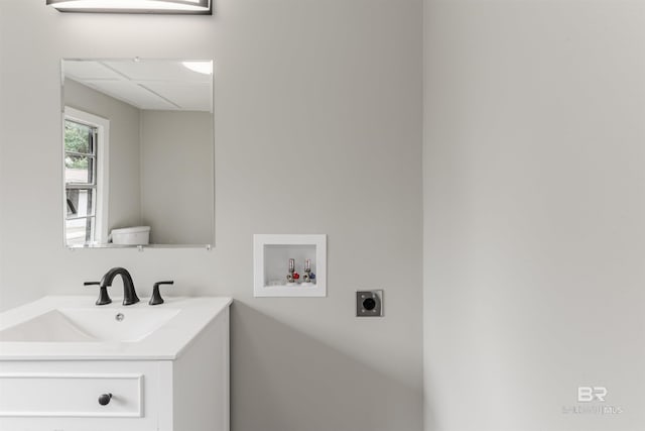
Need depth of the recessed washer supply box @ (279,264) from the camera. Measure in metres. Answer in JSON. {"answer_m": 2.101}
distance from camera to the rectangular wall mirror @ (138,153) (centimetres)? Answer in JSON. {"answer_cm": 206.3}
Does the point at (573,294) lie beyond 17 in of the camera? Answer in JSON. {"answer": true}
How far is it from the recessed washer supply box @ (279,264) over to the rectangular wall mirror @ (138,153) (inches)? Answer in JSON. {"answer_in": 28.1}
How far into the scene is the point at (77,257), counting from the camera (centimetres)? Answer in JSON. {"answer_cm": 207.5}
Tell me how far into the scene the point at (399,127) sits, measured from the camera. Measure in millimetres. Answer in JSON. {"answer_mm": 2060}
